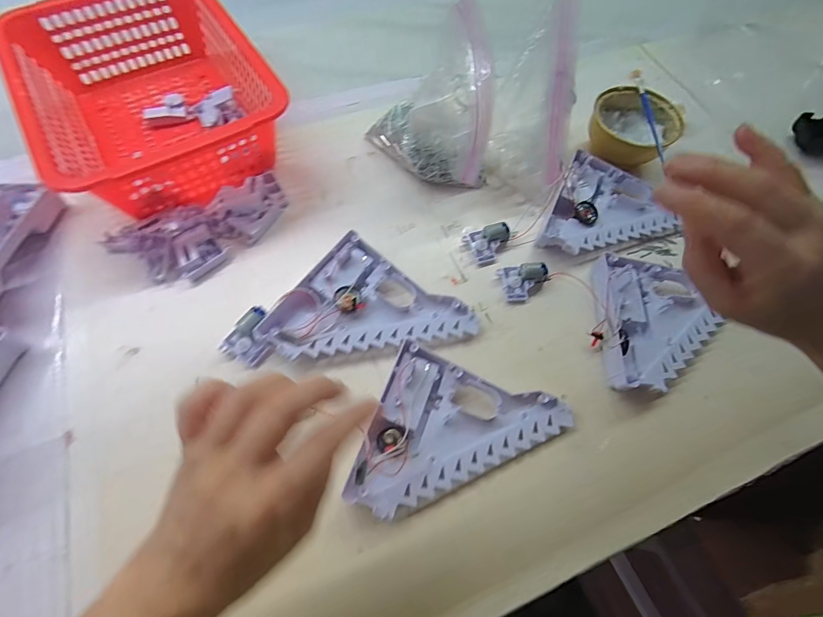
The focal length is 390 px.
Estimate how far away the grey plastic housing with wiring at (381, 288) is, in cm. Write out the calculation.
Opposite edges: (256, 327), (480, 326)
Actual size ≈ 21.1 cm
Apparent size = √((480 - 256)² + (327 - 326)²) = 224 px
Depth = focal length · actual size / apparent size = 390 · 21.1 / 224 = 36.7 cm
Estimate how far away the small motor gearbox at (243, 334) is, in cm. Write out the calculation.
Opposite edges: (266, 310), (229, 359)
Actual size ≈ 5.6 cm
Apparent size = √((266 - 229)² + (359 - 310)²) = 61 px
Depth = focal length · actual size / apparent size = 390 · 5.6 / 61 = 35.8 cm
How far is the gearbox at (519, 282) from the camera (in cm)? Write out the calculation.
Opposite edges: (496, 276), (549, 276)
Actual size ≈ 5.3 cm
Apparent size = 549 - 496 = 53 px
Depth = focal length · actual size / apparent size = 390 · 5.3 / 53 = 39.0 cm
